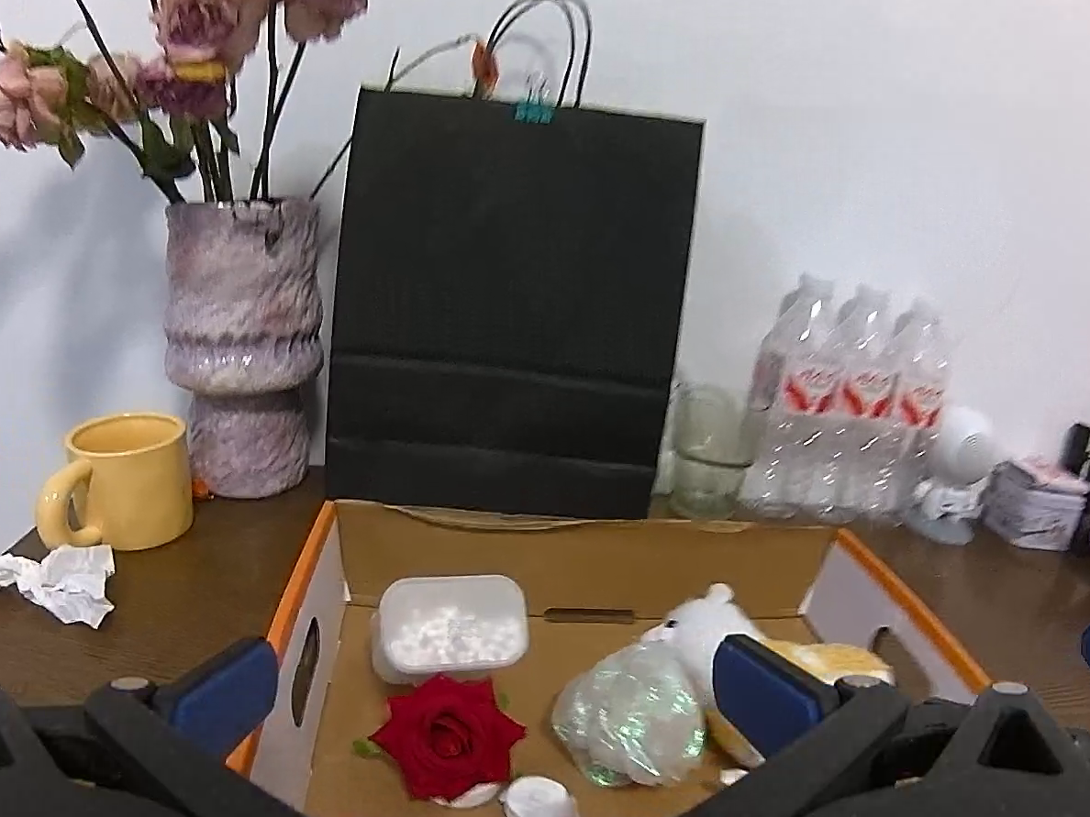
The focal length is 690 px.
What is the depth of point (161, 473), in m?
0.449
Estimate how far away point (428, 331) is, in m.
0.493
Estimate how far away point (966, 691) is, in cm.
27.2
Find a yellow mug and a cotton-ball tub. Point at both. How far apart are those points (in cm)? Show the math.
Yellow mug: at (129, 483), depth ~ 43.2 cm
Cotton-ball tub: at (451, 623), depth ~ 29.4 cm
Gap across the image ~ 24.4 cm
Depth gap = 43.2 - 29.4 = 13.8 cm
Distance = sqrt(gap across the image**2 + depth gap**2) = sqrt(24.4**2 + 13.8**2) = 28.0 cm
